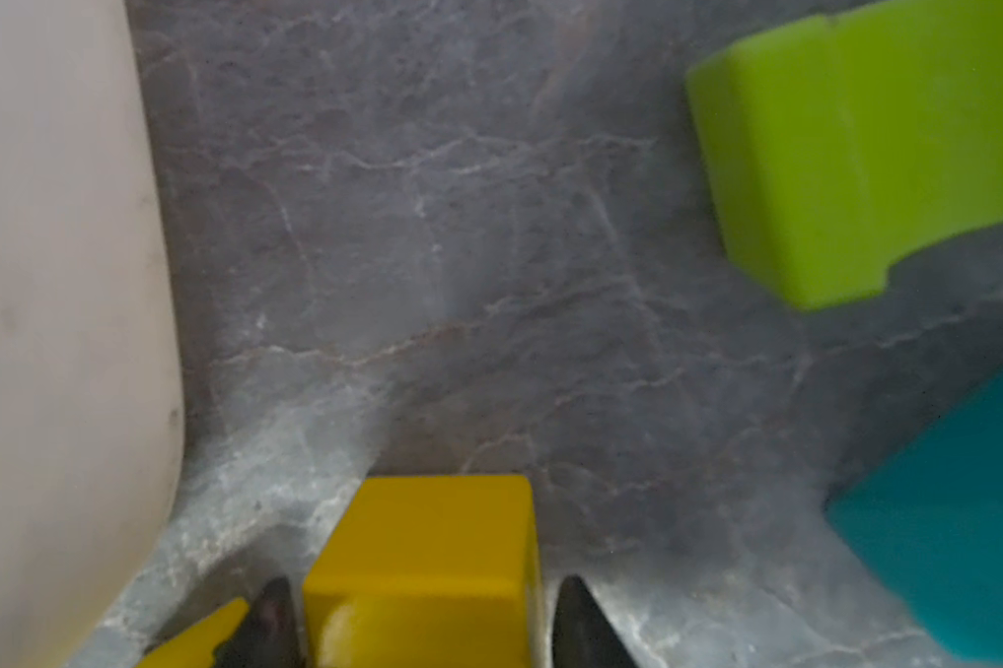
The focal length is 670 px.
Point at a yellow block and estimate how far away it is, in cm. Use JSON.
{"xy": [422, 591], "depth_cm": 8.3}
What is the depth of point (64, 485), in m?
0.076
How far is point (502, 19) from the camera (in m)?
0.102
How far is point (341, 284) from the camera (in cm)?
11.3
